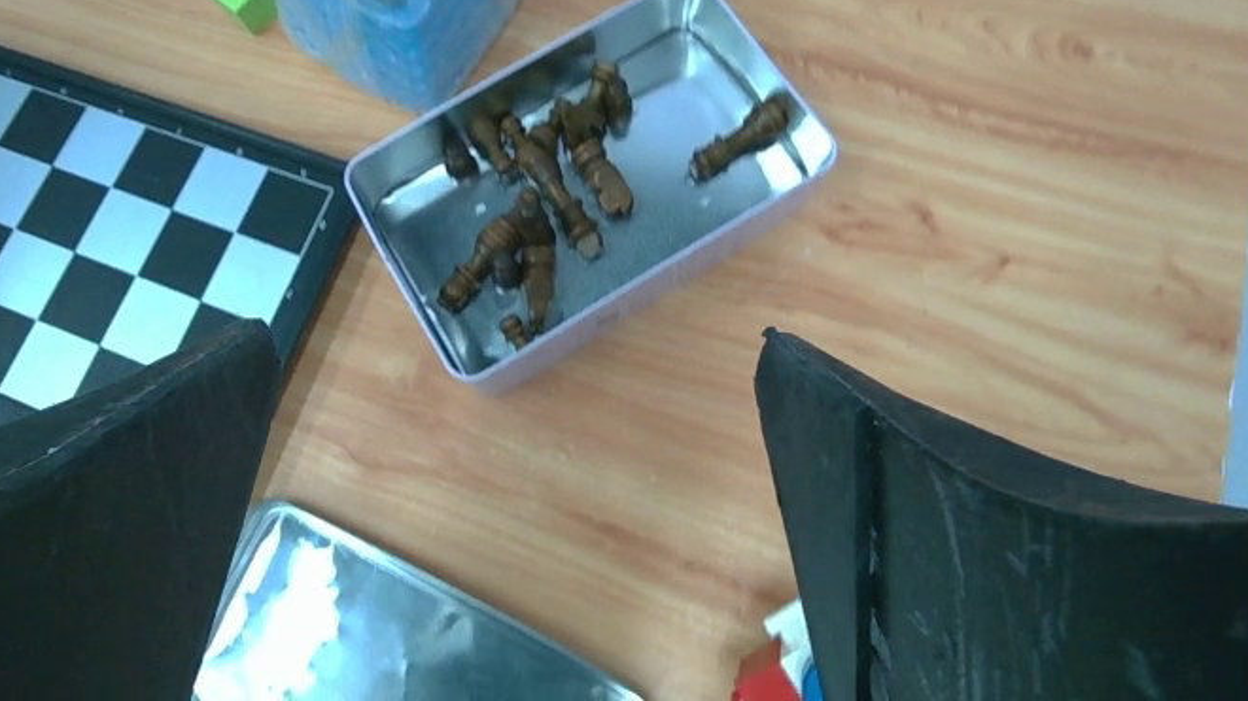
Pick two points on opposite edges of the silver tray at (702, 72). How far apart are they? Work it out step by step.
Physical span ≈ 20.2 cm
Opposite edges: (404, 290), (774, 65)
Span in the image = √((774 − 404)² + (290 − 65)²) = 433 px
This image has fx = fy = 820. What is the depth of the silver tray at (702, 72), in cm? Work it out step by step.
Depth = focal length × physical span ÷ span in the image = 820 × 20.2 ÷ 433 = 38.3 cm
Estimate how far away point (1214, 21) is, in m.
0.40
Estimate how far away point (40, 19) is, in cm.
45.7
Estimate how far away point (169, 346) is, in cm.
36.9
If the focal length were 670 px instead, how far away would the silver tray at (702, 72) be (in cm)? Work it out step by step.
Depth = focal length × physical span ÷ span in the image = 670 × 20.2 ÷ 433 = 31.3 cm
